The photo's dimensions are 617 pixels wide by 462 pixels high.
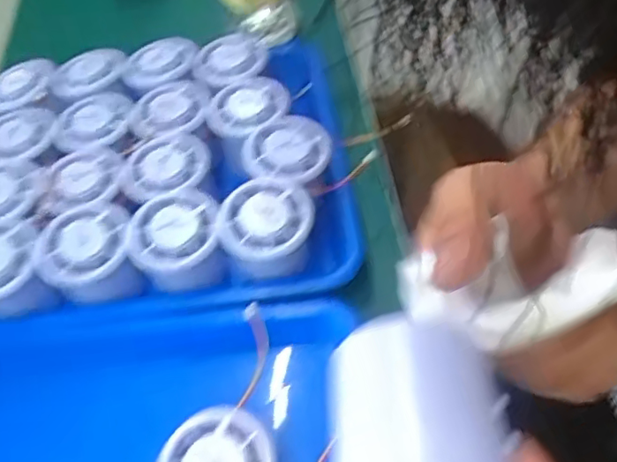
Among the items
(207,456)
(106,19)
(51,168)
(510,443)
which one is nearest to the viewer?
(510,443)

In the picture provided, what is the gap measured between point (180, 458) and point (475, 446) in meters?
0.173

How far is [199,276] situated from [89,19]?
0.533 m

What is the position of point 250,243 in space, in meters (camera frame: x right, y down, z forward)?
(-0.035, 0.008, 0.354)

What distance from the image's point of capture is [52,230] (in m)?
0.365

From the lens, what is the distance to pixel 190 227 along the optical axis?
14.20 inches

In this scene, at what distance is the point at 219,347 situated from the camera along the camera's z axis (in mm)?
369

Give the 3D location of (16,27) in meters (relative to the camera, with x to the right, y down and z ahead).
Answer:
(-0.427, -0.297, 0.856)

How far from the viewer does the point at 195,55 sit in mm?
463

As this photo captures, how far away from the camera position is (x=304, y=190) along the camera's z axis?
37.9 centimetres

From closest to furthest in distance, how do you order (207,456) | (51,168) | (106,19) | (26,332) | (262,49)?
(207,456)
(26,332)
(51,168)
(262,49)
(106,19)

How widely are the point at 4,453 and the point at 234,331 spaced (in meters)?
0.161

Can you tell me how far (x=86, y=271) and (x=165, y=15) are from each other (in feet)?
1.563

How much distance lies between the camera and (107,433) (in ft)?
1.220

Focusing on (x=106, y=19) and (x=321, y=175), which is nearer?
(x=321, y=175)

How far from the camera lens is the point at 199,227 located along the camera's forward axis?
362 millimetres

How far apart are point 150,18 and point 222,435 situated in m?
0.594

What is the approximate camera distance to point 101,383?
0.367 meters

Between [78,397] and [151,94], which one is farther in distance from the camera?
[151,94]

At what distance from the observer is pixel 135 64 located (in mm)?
457

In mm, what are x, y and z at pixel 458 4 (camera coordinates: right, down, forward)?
(149, -225, 580)

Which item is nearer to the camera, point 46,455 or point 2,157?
point 46,455

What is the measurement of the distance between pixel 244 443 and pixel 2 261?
192mm
